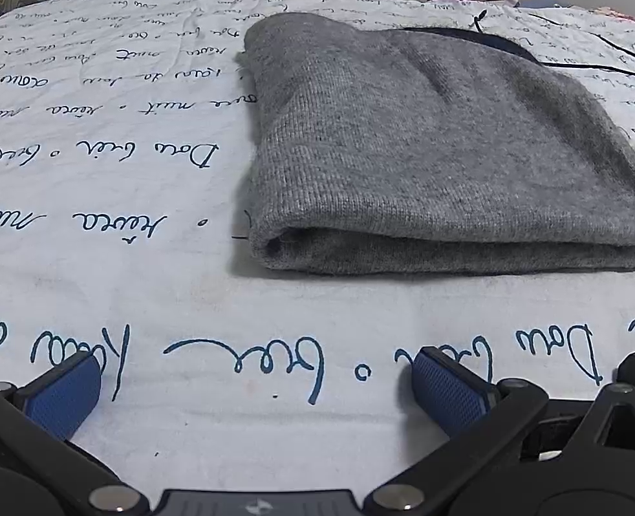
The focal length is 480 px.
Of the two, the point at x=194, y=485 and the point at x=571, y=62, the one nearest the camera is the point at x=194, y=485.
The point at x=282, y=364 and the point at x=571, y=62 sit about 515 millimeters from each other.
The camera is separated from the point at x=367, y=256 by 171 millimeters.
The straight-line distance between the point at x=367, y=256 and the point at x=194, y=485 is 96 millimeters.
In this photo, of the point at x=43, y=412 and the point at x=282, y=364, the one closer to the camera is the point at x=43, y=412.
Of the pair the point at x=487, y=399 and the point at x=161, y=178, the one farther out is the point at x=161, y=178.
